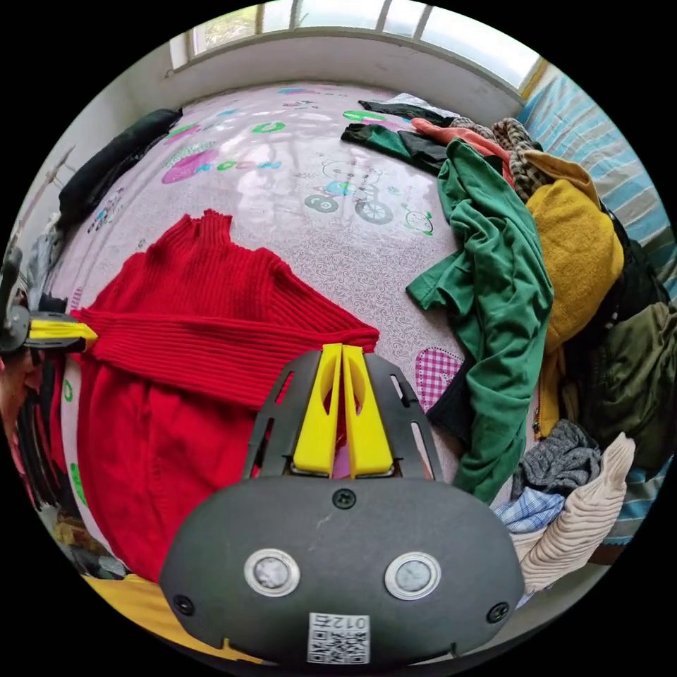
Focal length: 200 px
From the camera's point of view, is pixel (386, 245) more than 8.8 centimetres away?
yes
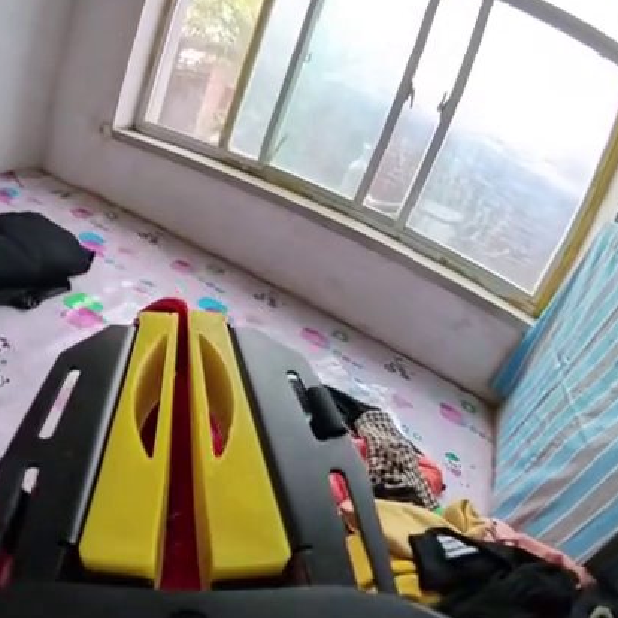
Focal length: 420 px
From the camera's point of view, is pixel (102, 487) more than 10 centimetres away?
no
